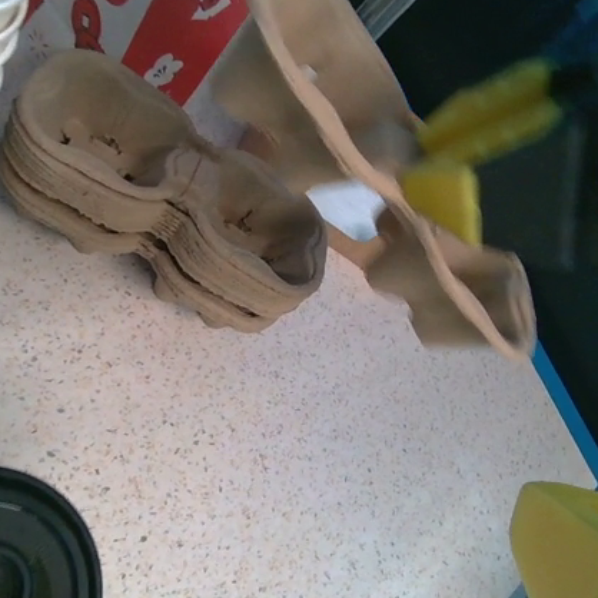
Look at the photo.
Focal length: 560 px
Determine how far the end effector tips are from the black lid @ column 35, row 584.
About 4.9 in.
